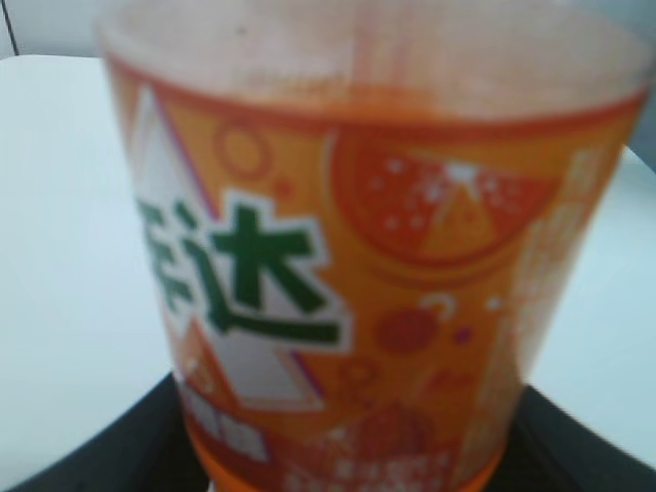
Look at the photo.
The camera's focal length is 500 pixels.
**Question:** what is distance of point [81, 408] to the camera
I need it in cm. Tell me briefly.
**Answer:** The camera sees point [81, 408] at a depth of 17.9 cm.

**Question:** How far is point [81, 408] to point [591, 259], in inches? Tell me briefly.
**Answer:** The actual distance between point [81, 408] and point [591, 259] is close to 9.5 in.

